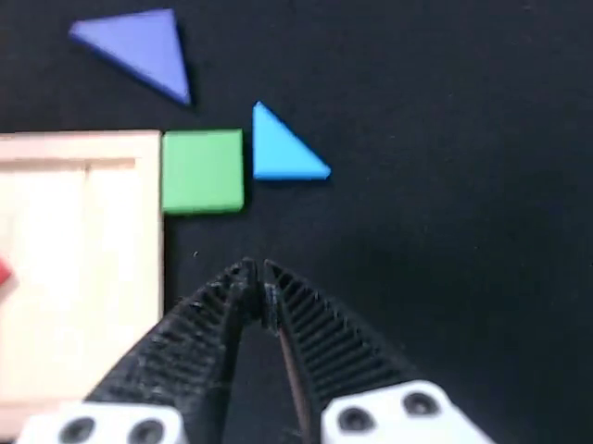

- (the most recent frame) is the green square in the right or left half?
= left
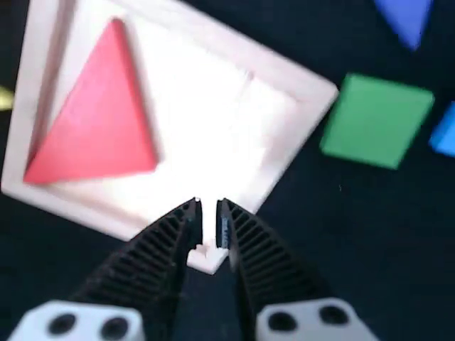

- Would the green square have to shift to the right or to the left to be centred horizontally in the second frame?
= left
